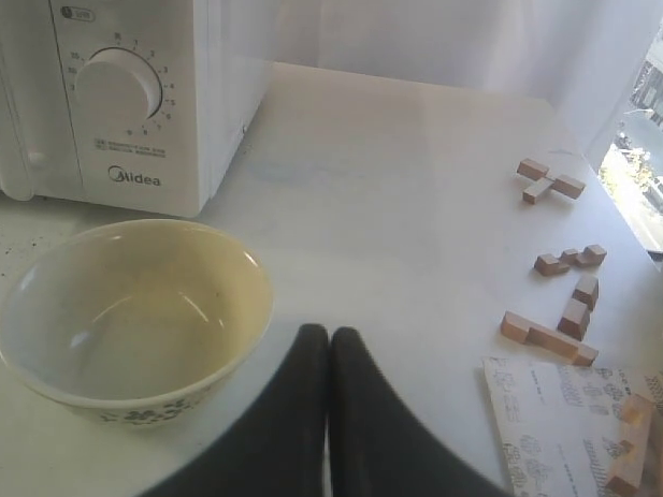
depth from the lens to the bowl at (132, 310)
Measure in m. ~0.321 m
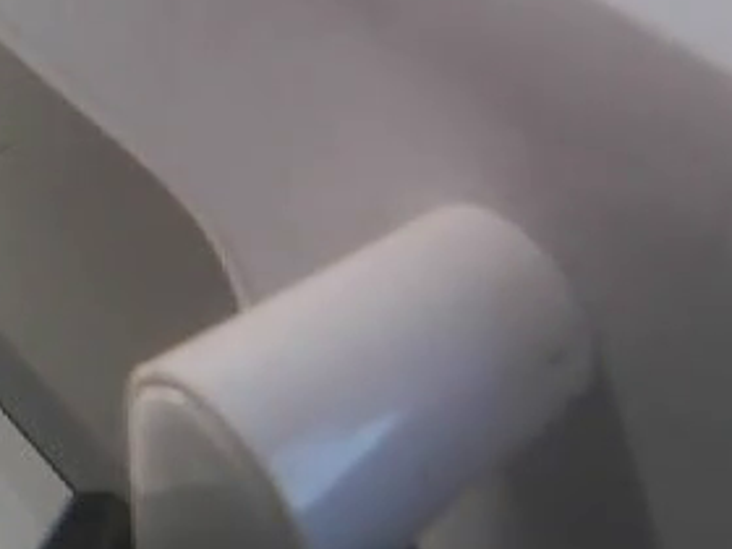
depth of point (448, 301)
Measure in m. ~0.092 m
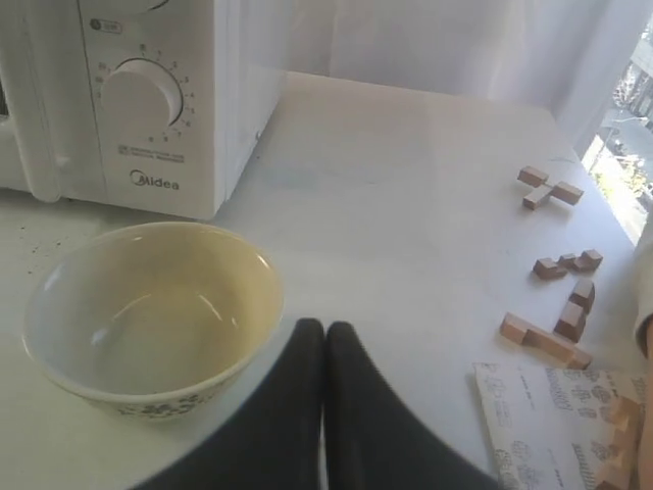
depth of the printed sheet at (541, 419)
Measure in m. ~0.290 m
